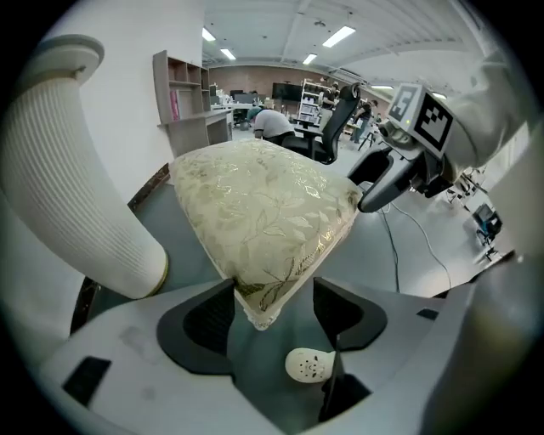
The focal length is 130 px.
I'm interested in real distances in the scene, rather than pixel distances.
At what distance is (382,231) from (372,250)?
0.191 metres

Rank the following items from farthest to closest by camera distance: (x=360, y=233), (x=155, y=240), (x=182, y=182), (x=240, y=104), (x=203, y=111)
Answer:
(x=240, y=104) > (x=203, y=111) > (x=360, y=233) > (x=155, y=240) > (x=182, y=182)

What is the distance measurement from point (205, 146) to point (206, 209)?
1127 mm

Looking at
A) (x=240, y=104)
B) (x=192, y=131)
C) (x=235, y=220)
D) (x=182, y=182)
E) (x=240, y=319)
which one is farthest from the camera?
(x=240, y=104)

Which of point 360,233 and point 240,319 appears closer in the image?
point 240,319

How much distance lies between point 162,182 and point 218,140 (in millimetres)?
906

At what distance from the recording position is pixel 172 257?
0.475 meters

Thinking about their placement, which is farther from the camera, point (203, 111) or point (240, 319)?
point (203, 111)

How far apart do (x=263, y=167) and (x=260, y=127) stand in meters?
1.661

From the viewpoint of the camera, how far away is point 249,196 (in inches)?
4.76

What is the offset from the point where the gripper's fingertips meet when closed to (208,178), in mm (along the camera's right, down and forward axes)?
(-82, -97, 24)

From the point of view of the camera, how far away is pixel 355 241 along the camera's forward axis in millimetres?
604

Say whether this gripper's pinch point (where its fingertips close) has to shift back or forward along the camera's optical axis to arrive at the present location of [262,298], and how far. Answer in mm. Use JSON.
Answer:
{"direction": "back", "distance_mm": 25}

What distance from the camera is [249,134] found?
283.6 centimetres

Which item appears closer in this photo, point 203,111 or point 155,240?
point 155,240

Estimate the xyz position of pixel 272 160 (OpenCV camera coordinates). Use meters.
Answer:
(-0.002, -0.075, 0.160)

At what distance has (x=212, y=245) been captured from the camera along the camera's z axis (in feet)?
0.329

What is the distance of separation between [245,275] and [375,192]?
0.172m

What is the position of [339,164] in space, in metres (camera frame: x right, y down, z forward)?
(1.208, -0.973, 2.119)

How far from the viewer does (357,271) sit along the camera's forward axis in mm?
496

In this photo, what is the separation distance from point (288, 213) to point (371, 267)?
0.642 m

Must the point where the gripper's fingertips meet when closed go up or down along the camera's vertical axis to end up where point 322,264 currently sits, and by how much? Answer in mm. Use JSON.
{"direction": "down", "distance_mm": 153}

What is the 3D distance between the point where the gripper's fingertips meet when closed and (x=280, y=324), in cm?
39.5

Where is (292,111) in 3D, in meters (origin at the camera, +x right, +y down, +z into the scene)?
(0.803, -4.469, 4.514)

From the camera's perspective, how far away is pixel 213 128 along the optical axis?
1287 millimetres

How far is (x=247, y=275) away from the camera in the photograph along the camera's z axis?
0.280ft

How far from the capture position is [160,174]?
2.724ft
